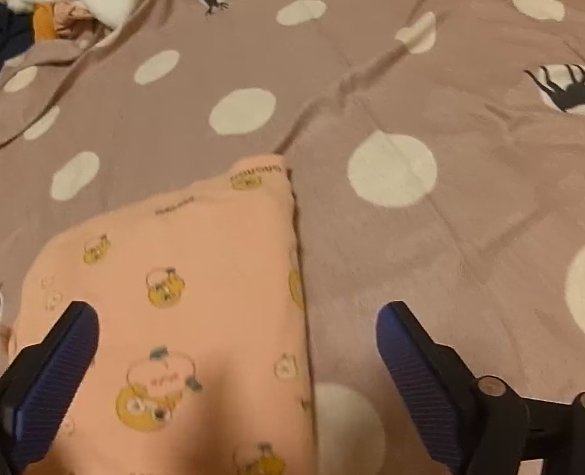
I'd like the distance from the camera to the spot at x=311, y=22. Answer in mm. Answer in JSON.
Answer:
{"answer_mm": 419}
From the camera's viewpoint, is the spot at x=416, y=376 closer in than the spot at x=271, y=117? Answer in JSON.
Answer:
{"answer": true}
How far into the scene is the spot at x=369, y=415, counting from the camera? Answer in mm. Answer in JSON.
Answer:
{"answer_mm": 192}
